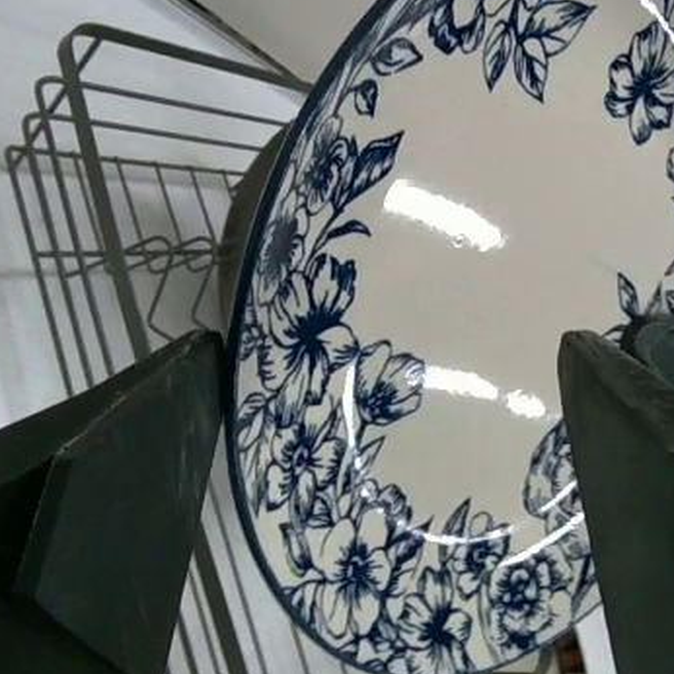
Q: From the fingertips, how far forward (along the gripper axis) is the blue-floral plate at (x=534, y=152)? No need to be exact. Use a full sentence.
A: Depth-wise, along the approach, the blue-floral plate at (x=534, y=152) lies in front of the fingers by 8 centimeters.
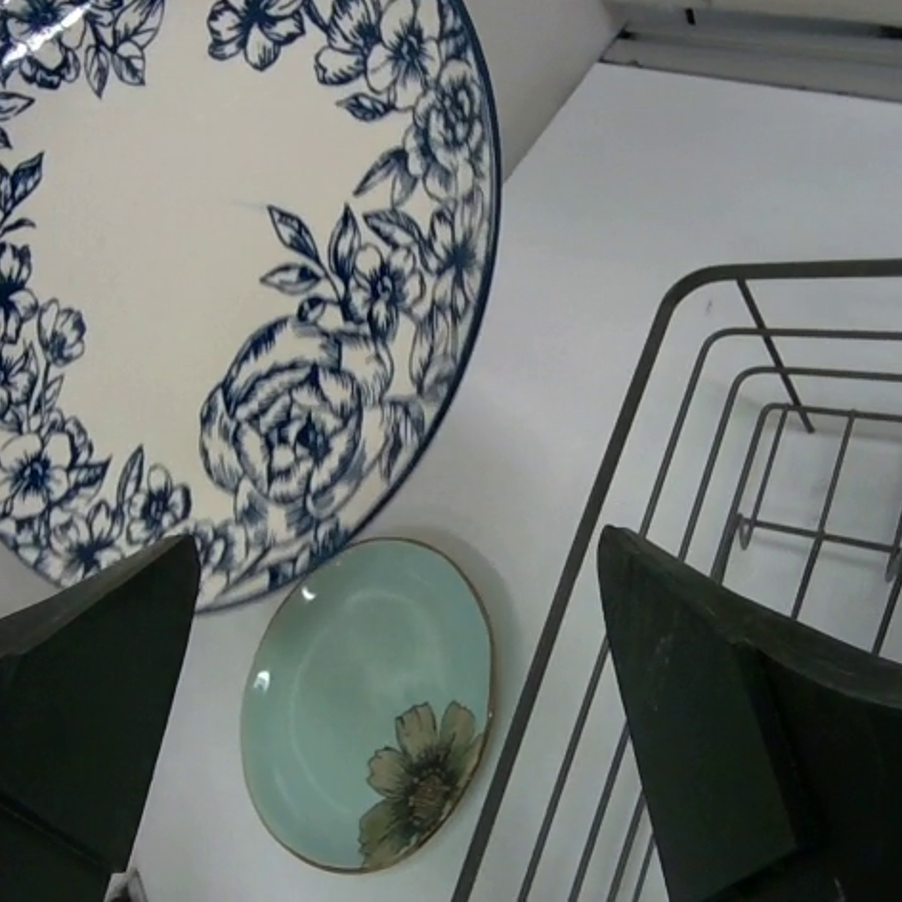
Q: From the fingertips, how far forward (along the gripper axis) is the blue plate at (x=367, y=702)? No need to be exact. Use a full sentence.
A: Depth-wise, along the approach, the blue plate at (x=367, y=702) lies in front of the fingers by 10 centimeters.
